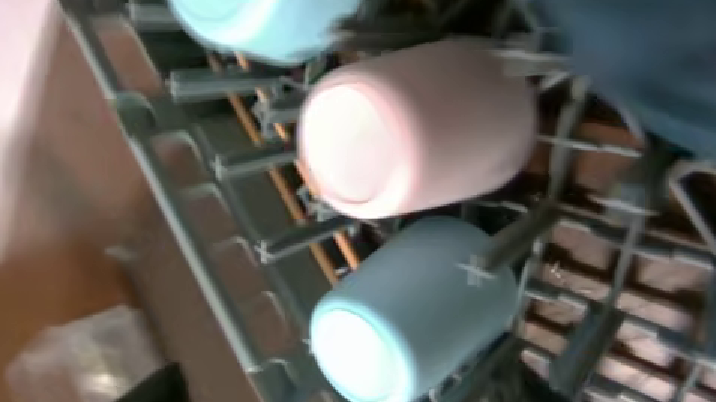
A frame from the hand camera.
- pixel (101, 381) distance from lens: 60 cm
- 3D distance between pixel (464, 204) and pixel (201, 309): 35 cm
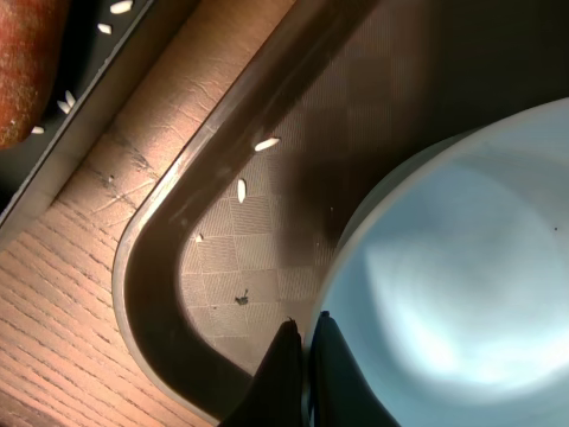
- pixel (398, 212) distance from lens: 11 cm
- 3D distance between pixel (454, 301) and pixel (114, 203): 11 cm
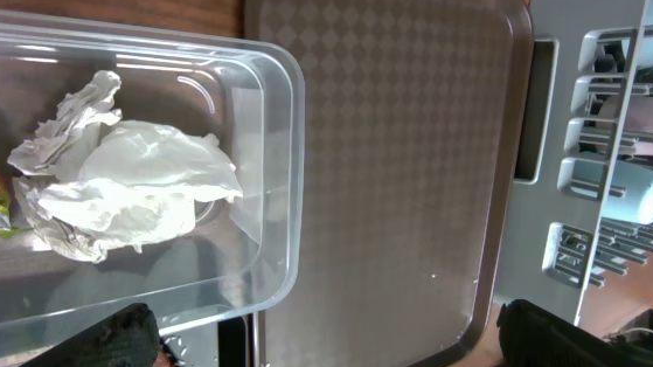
- pixel (293, 163) distance from lens: 19 cm
- 3D distance between pixel (366, 52) and pixel (97, 286): 26 cm
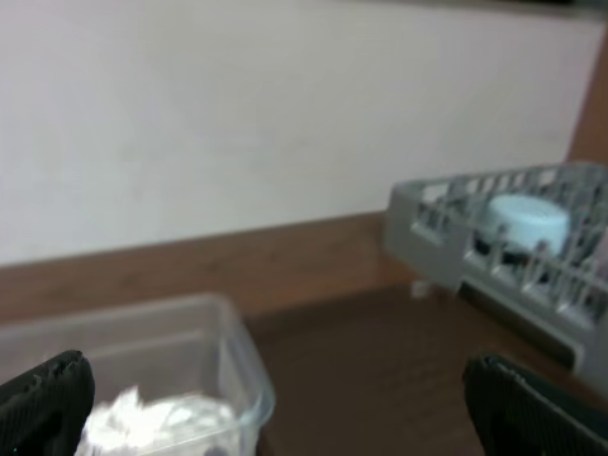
- pixel (8, 150) distance from lens: 49 cm
- 3D distance between pixel (158, 27) and pixel (430, 86): 47 cm
